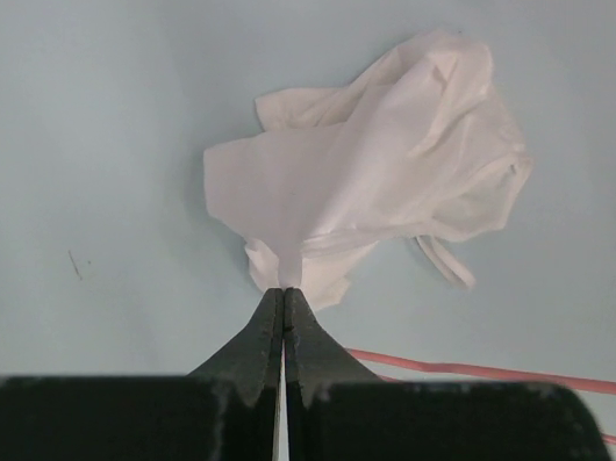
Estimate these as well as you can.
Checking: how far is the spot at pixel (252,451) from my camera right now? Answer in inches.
2.0

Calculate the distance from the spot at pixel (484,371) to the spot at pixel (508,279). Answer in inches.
3.0

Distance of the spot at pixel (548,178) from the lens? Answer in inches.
15.0

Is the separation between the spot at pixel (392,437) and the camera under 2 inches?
yes

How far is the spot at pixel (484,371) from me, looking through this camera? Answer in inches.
14.5

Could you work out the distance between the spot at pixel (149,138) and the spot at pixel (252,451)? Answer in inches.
13.6

